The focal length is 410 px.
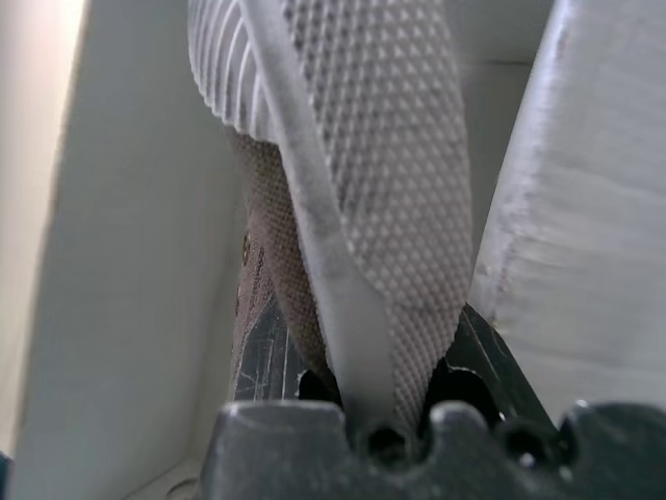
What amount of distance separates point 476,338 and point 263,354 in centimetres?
3.5

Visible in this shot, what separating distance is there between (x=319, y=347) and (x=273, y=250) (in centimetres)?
1.6

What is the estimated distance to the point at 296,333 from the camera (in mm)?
63

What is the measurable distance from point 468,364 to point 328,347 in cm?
2.3

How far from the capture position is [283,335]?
66mm

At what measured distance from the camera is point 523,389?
61mm

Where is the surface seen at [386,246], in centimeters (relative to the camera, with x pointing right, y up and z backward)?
(0.8, 0.0, -5.4)

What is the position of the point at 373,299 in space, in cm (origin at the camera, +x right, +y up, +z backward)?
(0.6, -0.7, -5.5)

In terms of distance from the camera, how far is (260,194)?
2.41 inches

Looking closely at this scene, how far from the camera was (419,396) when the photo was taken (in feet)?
0.203

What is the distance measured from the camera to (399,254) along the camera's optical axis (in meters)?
0.055

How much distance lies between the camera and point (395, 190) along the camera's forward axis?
2.10 inches

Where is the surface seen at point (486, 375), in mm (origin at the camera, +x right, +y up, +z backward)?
(24, -19, -62)

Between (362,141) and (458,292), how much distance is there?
25 millimetres

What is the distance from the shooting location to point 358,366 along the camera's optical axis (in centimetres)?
5.7

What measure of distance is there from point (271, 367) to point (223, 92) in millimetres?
41

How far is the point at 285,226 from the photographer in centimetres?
6.1
